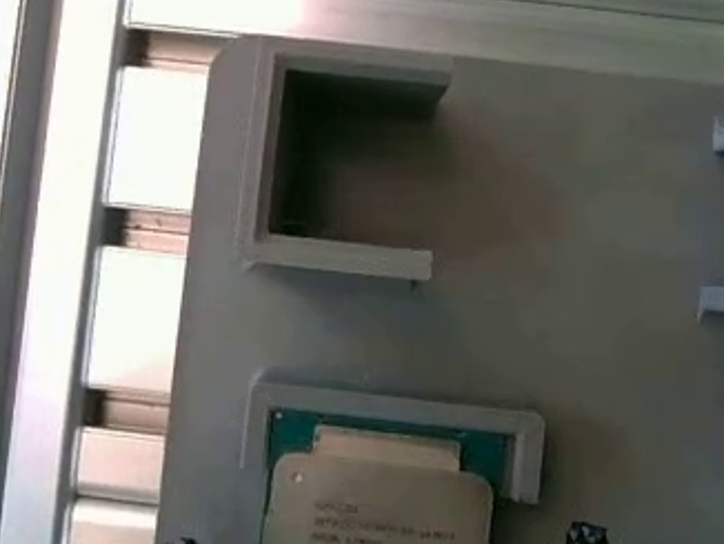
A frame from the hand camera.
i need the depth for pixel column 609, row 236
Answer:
Approximately 18.7 cm
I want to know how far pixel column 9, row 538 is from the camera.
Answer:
Approximately 19.2 cm
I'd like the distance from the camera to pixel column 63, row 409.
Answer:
Approximately 19.2 cm
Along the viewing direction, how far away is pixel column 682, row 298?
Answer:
Approximately 18.7 cm
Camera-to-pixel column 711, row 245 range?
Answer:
Approximately 18.7 cm
